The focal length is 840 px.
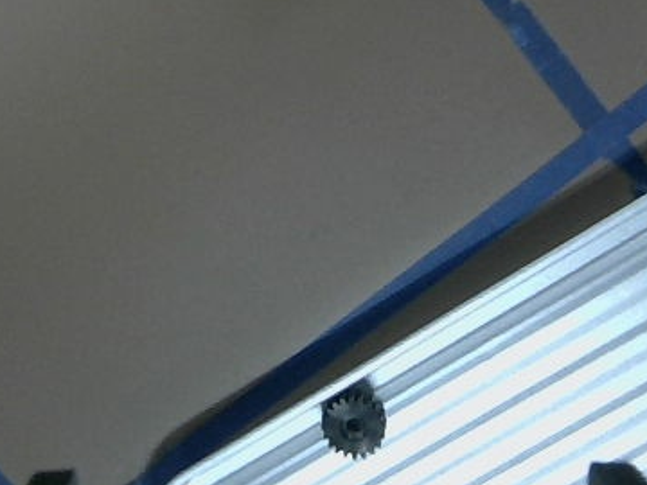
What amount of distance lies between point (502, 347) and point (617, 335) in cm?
3.8

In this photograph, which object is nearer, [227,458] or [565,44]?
[565,44]

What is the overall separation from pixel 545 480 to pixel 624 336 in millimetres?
58

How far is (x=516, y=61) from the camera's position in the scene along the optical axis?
267 mm

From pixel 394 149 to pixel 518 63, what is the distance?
0.047 metres

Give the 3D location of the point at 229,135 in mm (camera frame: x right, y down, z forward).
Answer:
(-31, -35, 269)

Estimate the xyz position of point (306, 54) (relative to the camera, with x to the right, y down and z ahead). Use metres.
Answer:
(-0.005, -0.060, 0.264)

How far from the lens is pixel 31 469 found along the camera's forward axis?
0.980 feet

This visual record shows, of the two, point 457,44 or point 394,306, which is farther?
point 394,306

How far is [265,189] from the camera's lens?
10.82 inches

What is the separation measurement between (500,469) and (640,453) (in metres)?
0.048

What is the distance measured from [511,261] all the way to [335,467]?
0.094 metres

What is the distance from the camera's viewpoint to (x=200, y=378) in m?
0.292

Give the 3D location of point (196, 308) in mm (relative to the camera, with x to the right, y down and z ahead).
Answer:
(-43, 22, 285)

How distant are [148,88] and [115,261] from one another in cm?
5.9

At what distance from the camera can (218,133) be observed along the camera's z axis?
26.9 cm

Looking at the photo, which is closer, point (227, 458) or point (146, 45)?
point (146, 45)

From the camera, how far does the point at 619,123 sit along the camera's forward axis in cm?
27.4

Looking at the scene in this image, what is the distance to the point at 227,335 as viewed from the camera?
28.8 centimetres

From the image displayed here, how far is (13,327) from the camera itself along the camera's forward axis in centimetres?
28.4

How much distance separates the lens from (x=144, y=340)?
0.287 meters
